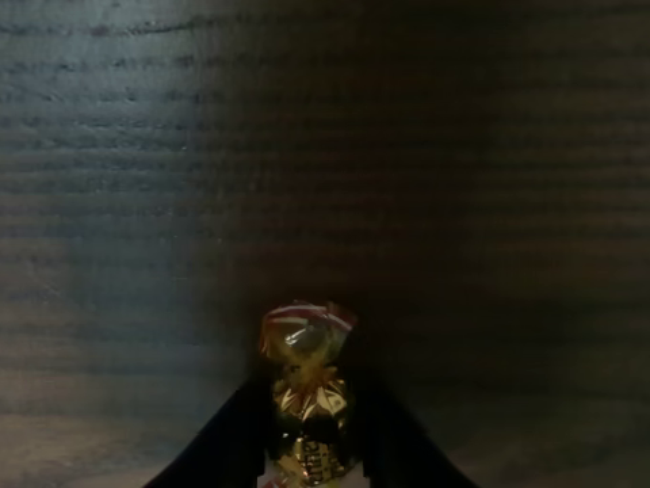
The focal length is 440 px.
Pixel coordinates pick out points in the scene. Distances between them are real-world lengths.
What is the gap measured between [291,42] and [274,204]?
0.085 feet

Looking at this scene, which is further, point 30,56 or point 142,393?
point 142,393

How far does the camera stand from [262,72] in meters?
0.070

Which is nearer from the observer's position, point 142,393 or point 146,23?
point 146,23

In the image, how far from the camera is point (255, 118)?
72 millimetres

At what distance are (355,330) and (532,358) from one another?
0.126ft

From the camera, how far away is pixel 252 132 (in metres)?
0.073

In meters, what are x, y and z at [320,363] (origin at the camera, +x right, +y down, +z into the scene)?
(-0.001, 0.023, 0.083)

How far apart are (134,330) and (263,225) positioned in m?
0.034

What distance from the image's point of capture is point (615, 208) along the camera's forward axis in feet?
0.265

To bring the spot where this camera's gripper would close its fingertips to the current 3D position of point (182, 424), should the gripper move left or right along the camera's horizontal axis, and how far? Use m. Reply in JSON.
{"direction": "left", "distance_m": 0.031}

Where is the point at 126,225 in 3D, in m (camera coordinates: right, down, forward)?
(-0.035, -0.003, 0.078)

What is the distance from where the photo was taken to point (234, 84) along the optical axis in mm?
70

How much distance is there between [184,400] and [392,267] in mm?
53

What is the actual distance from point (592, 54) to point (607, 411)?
76 mm

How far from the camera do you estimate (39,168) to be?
0.074 meters

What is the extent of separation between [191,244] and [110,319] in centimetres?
2.4

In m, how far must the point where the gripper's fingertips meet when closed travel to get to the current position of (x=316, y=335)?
0.022

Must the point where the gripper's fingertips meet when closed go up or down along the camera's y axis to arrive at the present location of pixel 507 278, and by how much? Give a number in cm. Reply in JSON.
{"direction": "up", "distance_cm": 2.5}

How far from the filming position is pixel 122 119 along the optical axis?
0.234ft

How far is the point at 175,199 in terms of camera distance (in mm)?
77

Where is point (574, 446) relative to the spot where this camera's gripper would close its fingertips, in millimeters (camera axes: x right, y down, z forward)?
(59, 16, 4)

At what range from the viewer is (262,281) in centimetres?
8.3

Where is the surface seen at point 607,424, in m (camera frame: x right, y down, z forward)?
(0.064, 0.041, 0.101)
